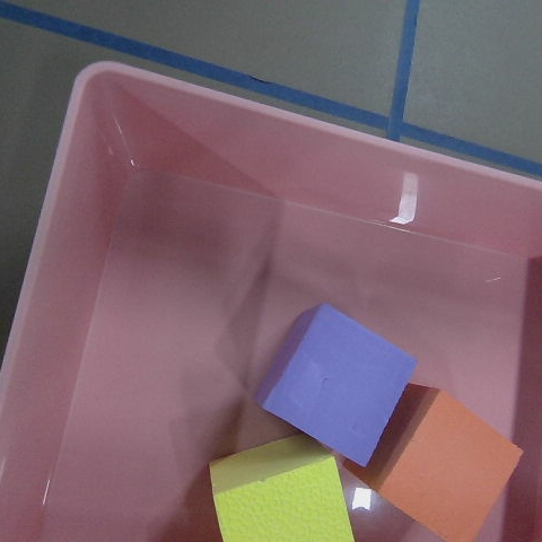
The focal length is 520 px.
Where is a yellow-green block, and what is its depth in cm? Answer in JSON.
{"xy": [277, 490], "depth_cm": 24.7}
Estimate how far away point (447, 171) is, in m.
0.262
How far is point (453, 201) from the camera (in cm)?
29.7
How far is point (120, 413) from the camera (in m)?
0.297
